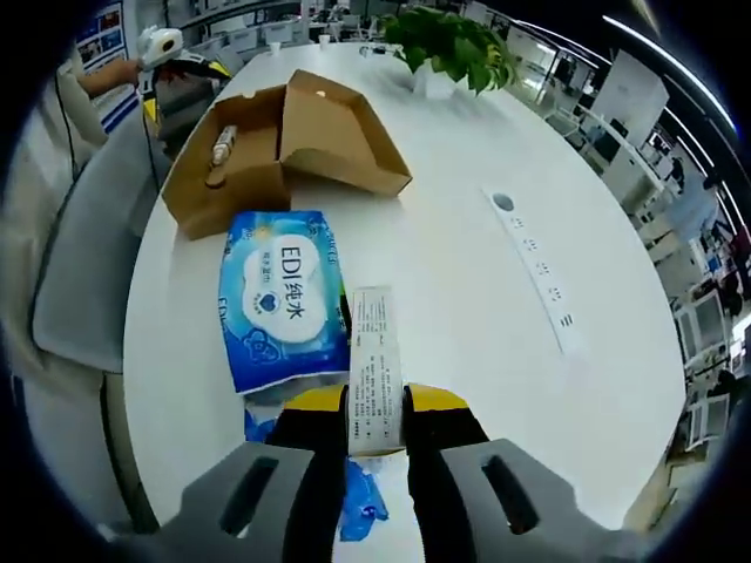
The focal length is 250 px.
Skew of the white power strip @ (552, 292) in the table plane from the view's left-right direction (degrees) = 76
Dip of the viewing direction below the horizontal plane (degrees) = 63
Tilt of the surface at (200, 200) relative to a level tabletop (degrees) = 89
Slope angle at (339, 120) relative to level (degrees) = 31
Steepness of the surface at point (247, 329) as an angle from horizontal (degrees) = 9
